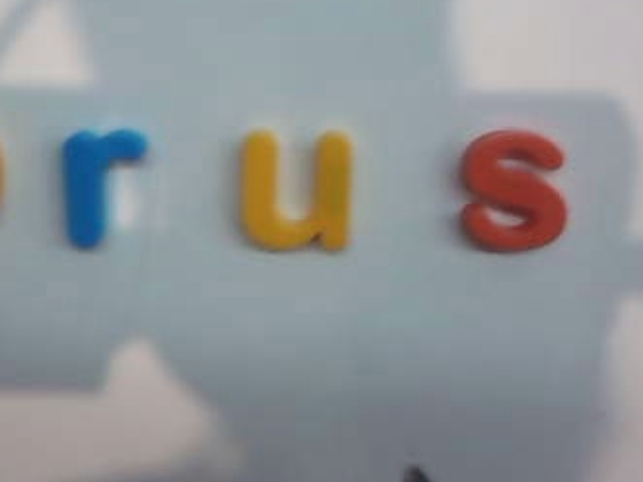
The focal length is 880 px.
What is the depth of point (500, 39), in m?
0.173
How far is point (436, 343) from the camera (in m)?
0.184
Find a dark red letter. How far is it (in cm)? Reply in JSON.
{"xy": [507, 189], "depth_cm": 17.3}
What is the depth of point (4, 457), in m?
0.192
